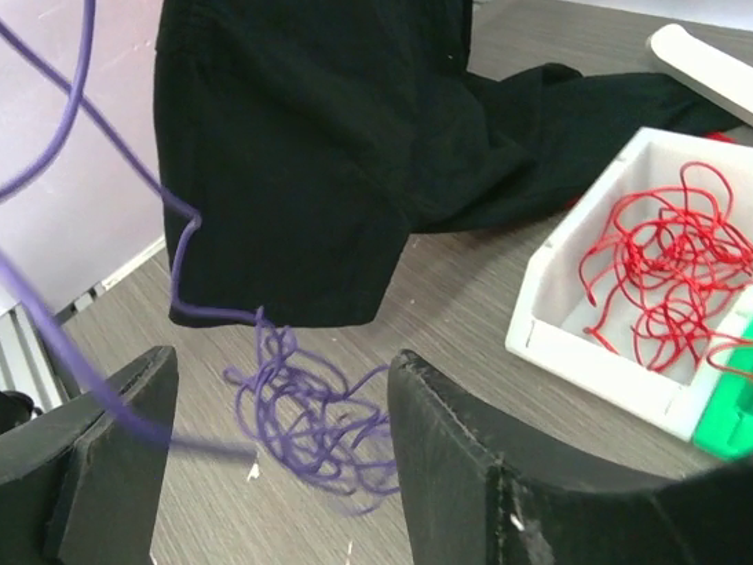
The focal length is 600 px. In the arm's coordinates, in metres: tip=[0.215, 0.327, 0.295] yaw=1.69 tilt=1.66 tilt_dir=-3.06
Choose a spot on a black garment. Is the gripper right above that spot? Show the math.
Black garment: pixel (343, 146)
Going straight down, the gripper lands: below the picture
Gap right in the picture ~ 0.005 m
Gap up in the picture ~ 0.232 m
Picture right, in the arm's axes = (cos(yaw), sin(yaw)) = (cos(1.69), sin(1.69)) = (-0.119, 0.993)
Picture up, in the arm's axes = (-sin(yaw), cos(yaw)) = (-0.993, -0.119)
Move = gap right * picture right + gap up * picture up = 0.005 * (-0.119, 0.993) + 0.232 * (-0.993, -0.119) = (-0.231, -0.023) m
New position = tip + move = (0.215, 0.327) + (-0.231, -0.023) = (-0.016, 0.304) m
Distance to move = sqrt((-0.231)**2 + (-0.023)**2) = 0.232 m
Lined up (within 0.02 m)? 0.232 >= 0.02, so no
